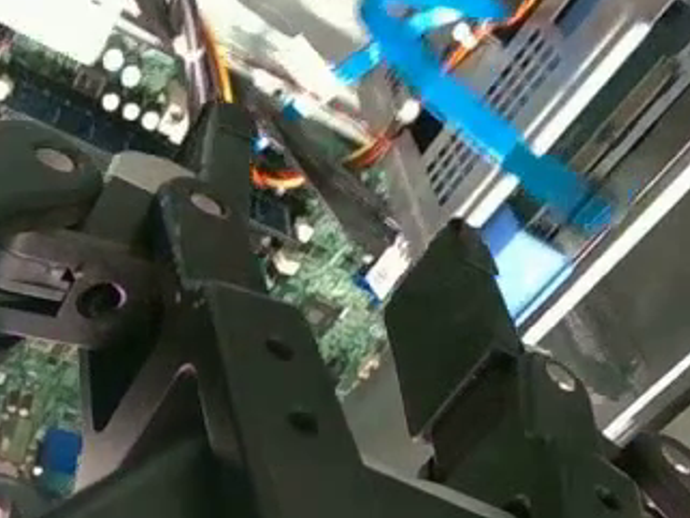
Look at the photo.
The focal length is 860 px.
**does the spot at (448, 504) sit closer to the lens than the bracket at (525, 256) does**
yes

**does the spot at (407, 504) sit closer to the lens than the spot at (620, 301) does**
yes

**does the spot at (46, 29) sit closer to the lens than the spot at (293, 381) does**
no

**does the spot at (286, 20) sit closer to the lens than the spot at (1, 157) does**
no

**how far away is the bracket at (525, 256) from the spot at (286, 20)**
16.8 cm

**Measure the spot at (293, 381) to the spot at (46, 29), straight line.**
13.2 cm

